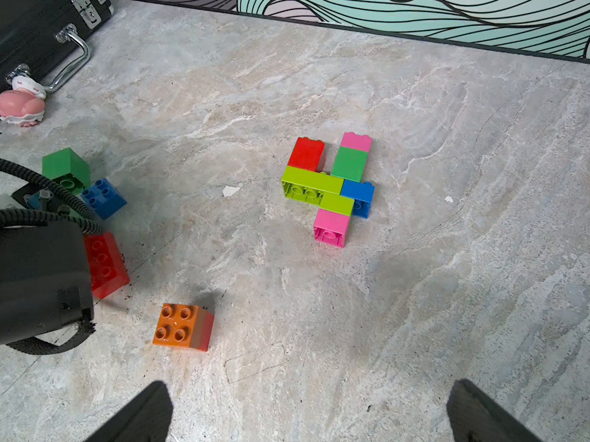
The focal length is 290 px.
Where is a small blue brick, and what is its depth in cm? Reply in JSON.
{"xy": [102, 197], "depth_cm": 32.0}
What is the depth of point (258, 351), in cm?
26.1
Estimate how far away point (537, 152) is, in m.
0.34
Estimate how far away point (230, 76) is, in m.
0.42
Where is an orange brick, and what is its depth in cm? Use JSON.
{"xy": [186, 322], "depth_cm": 23.5}
